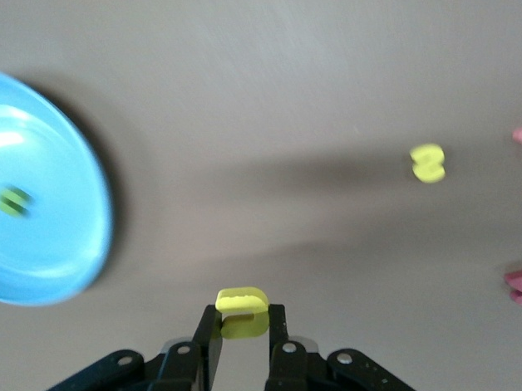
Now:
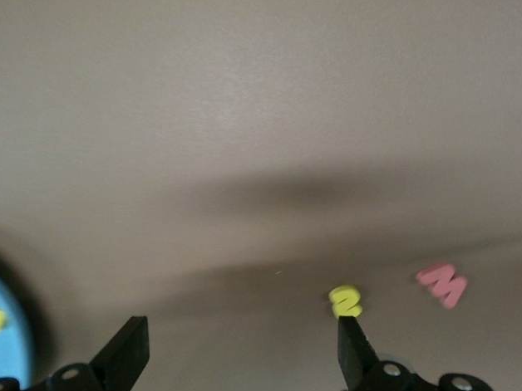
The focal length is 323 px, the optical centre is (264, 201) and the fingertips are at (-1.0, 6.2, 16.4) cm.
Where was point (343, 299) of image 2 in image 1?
[426, 159]
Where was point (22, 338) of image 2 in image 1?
[104, 195]
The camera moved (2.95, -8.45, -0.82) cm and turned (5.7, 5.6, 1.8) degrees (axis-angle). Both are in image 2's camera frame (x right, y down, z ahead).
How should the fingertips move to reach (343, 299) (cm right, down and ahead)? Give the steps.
Same point in image 1: (426, 159)
Lens distortion: small
With the camera's turn undone = (426, 159) rotated by (-5.7, -5.6, -1.8) degrees = (386, 188)
Parallax in y = 188 - 299 = -111 px
Pixels from centre = 188 - 201 = -13 px
Depth = (focal length * move down - pixels from centre * move ahead) / parallax = (323 * (-8.45) - (-13) * (-0.82)) / (-111) = (-2729.35 - 10.66) / (-111) = -2740.01 / (-111) = 24.7 cm
Right of the camera = (x - centre x) * depth / focal length = (343 - 264) * 24.7 / 323 = 6.0 cm
Down from the camera = (y - centre y) * depth / focal length = (299 - 201) * 24.7 / 323 = 7.5 cm
From the fingertips = (right, down, depth) - fingertips = (6.0, 7.5, 24.7) - (-1.0, 6.2, 16.4) = (7.0, 1.3, 8.3) cm
Would closing now pinch that exact spot? no
